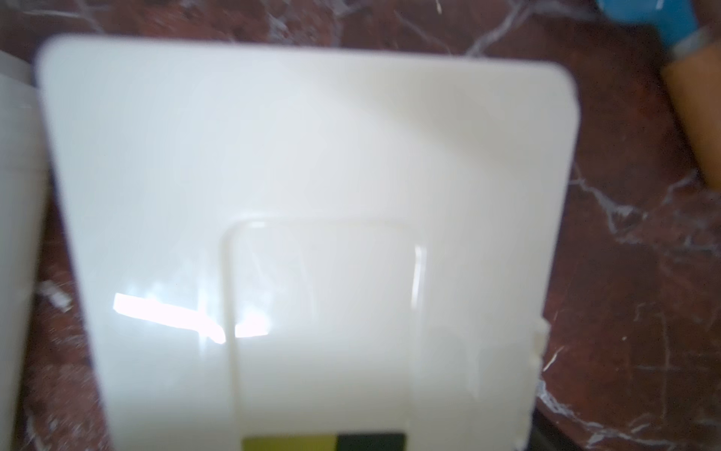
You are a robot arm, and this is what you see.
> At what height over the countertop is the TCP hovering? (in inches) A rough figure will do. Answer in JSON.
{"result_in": 3}
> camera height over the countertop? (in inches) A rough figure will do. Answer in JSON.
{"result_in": 7}
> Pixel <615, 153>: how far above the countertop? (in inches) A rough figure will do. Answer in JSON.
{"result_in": 0}
